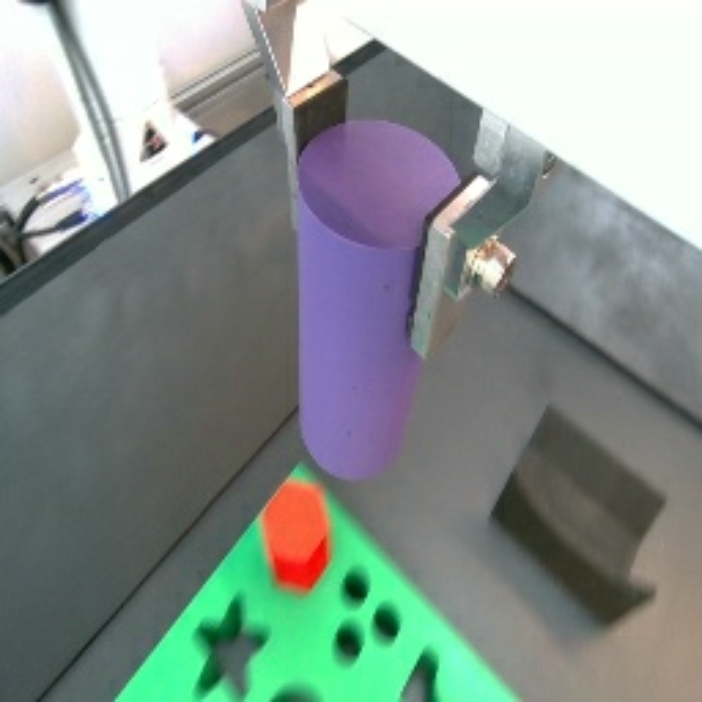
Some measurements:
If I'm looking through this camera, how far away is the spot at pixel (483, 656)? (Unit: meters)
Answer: 0.366m
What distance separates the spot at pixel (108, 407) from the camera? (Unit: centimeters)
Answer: 37.6cm
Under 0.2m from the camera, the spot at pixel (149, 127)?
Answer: Nope
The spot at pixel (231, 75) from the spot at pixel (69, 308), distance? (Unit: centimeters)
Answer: 68.8cm
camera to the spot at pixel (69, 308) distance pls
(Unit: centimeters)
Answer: 35.9cm
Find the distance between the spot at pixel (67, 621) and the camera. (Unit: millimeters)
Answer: 358mm
